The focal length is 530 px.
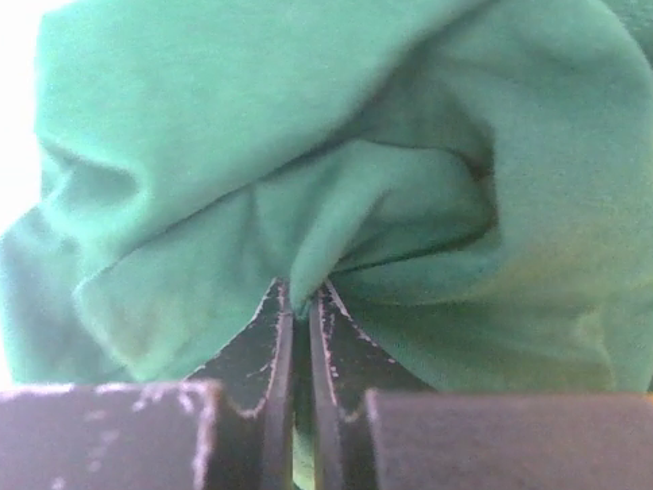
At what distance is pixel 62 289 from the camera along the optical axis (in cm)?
17.3

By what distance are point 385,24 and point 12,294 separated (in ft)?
0.478

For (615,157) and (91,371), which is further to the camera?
(91,371)

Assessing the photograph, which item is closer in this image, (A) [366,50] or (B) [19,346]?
(A) [366,50]

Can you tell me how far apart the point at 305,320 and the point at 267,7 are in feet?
0.244

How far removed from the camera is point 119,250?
5.37 inches

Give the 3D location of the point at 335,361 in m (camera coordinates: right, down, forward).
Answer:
(0.001, 0.019, 0.089)

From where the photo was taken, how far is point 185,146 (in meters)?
0.123

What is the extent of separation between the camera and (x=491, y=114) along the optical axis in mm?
123

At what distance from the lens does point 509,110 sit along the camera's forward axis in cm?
12.3

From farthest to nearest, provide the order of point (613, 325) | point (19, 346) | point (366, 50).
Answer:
1. point (19, 346)
2. point (613, 325)
3. point (366, 50)

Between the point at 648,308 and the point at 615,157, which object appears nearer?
the point at 615,157

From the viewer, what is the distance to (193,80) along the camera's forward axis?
0.124 meters

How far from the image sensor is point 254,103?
12.0 centimetres

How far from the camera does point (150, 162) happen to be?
4.87 inches

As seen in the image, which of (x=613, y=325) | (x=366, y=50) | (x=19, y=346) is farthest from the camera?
(x=19, y=346)

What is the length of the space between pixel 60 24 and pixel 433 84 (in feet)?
0.321

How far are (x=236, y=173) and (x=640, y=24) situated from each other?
0.377 ft

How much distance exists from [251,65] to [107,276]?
6.7 cm

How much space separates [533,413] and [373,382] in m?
0.047

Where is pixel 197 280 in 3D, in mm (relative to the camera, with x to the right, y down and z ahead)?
(-33, 9, 135)

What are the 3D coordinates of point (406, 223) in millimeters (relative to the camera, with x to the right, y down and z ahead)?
(19, -5, 130)

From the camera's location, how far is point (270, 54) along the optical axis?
0.121 metres
